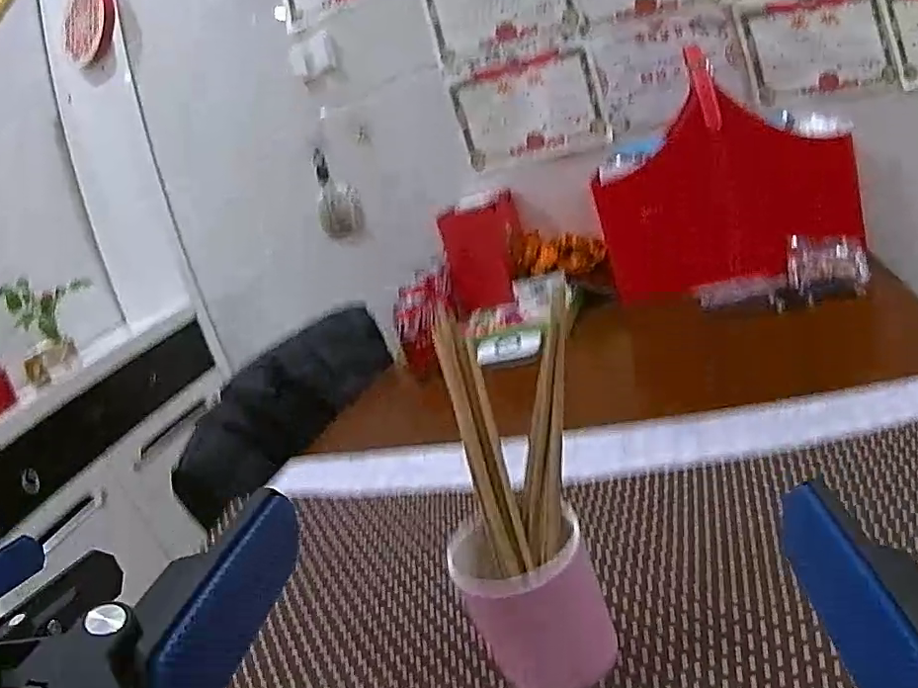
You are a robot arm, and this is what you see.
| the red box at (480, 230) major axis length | 185 millimetres. |
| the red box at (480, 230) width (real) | 117 millimetres. |
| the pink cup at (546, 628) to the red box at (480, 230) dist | 790 millimetres. |
